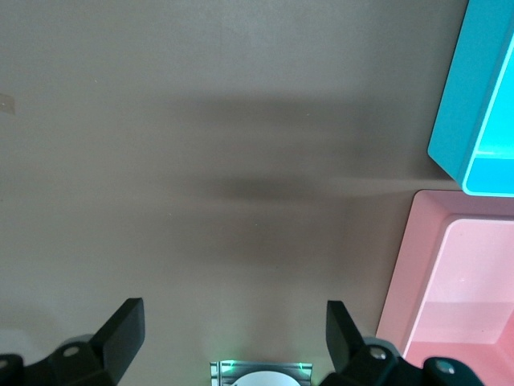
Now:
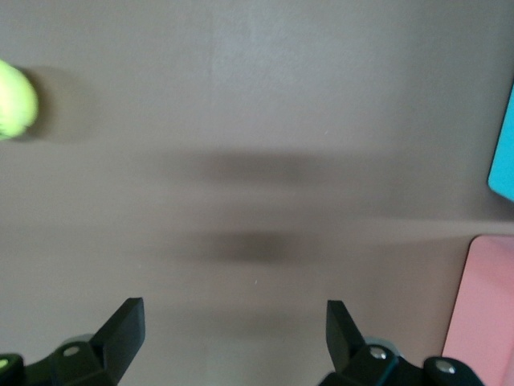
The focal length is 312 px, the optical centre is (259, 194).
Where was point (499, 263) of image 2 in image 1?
[427, 209]
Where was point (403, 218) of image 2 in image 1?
[364, 177]
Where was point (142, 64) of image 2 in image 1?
[168, 64]
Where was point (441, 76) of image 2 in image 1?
[393, 72]
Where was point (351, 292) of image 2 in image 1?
[326, 232]
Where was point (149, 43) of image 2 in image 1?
[173, 48]
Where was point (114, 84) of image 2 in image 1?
[147, 80]
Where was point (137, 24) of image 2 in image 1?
[164, 34]
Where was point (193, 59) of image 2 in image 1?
[207, 60]
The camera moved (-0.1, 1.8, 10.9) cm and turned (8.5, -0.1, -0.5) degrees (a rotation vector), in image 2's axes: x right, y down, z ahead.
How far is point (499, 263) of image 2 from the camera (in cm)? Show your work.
Same point in image 1: (427, 209)
Lens distortion: small
Without the rotation = (427, 209) rotated by (-8.5, 0.1, 0.5) degrees = (431, 258)
Parallax in x = 431 - 499 = -68 px
Pixels from centre = 431 - 259 = 172 px
Depth = (focal length * move right - pixels from centre * move ahead) / parallax = (312 * (-0.1) - 172 * 10.9) / (-68) = (-31.2 - 1874.8) / (-68) = -1906 / (-68) = 28.0 cm
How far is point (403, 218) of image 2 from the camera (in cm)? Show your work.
Same point in image 1: (364, 177)
Lens distortion: small
Without the rotation = (364, 177) rotated by (-8.5, 0.1, 0.5) degrees = (365, 224)
Parallax in x = 365 - 403 = -38 px
Pixels from centre = 365 - 259 = 106 px
Depth = (focal length * move right - pixels from centre * move ahead) / parallax = (312 * (-0.1) - 106 * 10.9) / (-38) = (-31.2 - 1155.4) / (-38) = -1186.6 / (-38) = 31.2 cm
